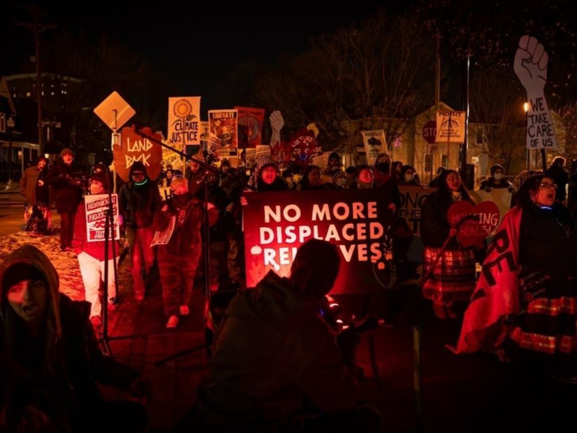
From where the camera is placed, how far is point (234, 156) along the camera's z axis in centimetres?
2177

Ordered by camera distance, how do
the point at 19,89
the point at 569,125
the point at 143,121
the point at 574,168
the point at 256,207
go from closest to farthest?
the point at 256,207 → the point at 574,168 → the point at 569,125 → the point at 143,121 → the point at 19,89

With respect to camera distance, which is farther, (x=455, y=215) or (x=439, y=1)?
(x=439, y=1)

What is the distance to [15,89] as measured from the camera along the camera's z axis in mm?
77339

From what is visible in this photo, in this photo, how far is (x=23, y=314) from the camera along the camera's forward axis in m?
2.94

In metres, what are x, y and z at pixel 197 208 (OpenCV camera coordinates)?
(-1.12, -0.10, 7.47)

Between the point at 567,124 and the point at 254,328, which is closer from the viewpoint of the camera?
the point at 254,328

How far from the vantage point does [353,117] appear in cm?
4142

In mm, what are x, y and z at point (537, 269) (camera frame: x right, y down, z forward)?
(2218, 469, 5350)

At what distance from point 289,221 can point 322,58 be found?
35.7m

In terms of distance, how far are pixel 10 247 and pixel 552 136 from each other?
37.7ft

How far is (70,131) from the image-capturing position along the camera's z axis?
50.0 m

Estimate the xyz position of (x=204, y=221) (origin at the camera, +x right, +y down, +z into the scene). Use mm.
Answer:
(-957, 59, 6898)

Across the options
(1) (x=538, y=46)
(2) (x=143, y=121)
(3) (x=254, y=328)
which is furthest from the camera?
(2) (x=143, y=121)

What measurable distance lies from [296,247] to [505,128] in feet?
133

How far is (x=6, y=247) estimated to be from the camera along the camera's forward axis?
1346 cm

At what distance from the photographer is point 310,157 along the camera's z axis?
55.2ft

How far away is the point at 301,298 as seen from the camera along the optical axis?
2.56 meters

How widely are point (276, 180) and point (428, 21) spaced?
6108mm

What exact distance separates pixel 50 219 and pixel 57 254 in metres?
6.47

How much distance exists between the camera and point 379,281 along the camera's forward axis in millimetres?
6263

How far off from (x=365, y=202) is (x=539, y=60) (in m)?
2.94

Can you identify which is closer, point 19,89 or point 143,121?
point 143,121
